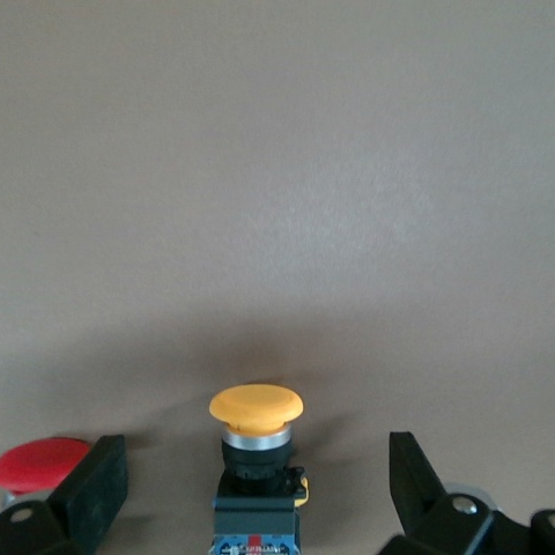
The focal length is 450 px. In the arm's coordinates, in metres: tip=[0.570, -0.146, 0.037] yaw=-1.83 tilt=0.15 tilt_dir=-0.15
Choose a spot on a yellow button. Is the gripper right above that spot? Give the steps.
Yellow button: pixel (256, 407)
Going straight down, the gripper lands at: (261, 424)
Gap right in the picture ≈ -0.003 m
Gap up in the picture ≈ 0.006 m
Picture right, in the arm's axes = (cos(yaw), sin(yaw)) = (cos(-1.83), sin(-1.83)) = (-0.256, -0.967)
Picture up, in the arm's axes = (-sin(yaw), cos(yaw)) = (0.967, -0.256)
Move = gap right × picture right + gap up × picture up = -0.003 × (-0.256, -0.967) + 0.006 × (0.967, -0.256) = (0.007, 0.001) m
Goal = tip + move = (0.570, -0.146) + (0.007, 0.001) = (0.577, -0.145) m
Distance to move = √(0.007² + 0.001²) = 0.007 m
Lined up (within 0.02 m)? 0.007 < 0.02, so yes
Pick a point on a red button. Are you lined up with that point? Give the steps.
Red button: pixel (36, 464)
Going straight down, the gripper lands at: (261, 424)
Gap right in the picture ≈ -0.098 m
Gap up in the picture ≈ -0.019 m
Picture right, in the arm's axes = (cos(yaw), sin(yaw)) = (cos(-1.83), sin(-1.83)) = (-0.256, -0.967)
Picture up, in the arm's axes = (-sin(yaw), cos(yaw)) = (0.967, -0.256)
Move = gap right × picture right + gap up × picture up = -0.098 × (-0.256, -0.967) + (-0.019) × (0.967, -0.256) = (0.007, 0.100) m
Goal = tip + move = (0.570, -0.146) + (0.007, 0.100) = (0.577, -0.046) m
Distance to move = √(0.007² + 0.100²) = 0.100 m
Lined up (within 0.02 m)? 0.100 ≥ 0.02, so no
